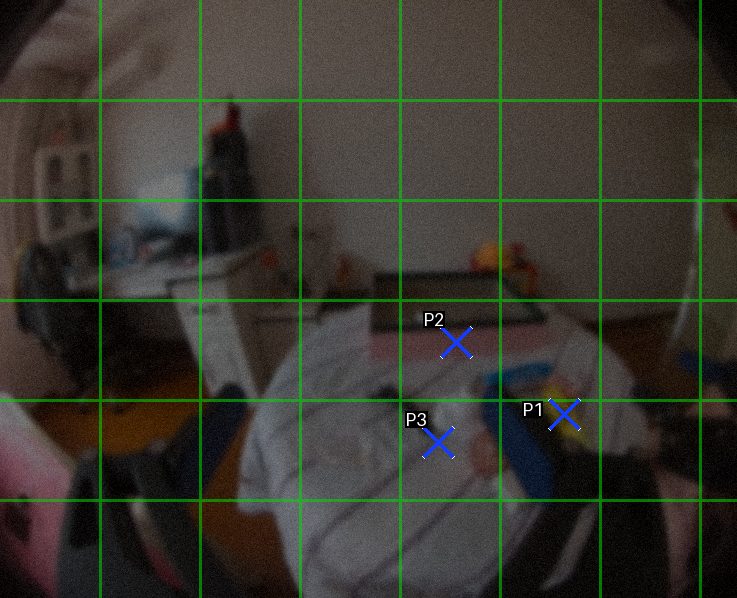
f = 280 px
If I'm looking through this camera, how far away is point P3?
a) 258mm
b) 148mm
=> a
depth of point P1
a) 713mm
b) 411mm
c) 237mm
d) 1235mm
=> c
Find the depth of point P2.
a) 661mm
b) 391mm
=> b
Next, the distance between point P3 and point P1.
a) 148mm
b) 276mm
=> a
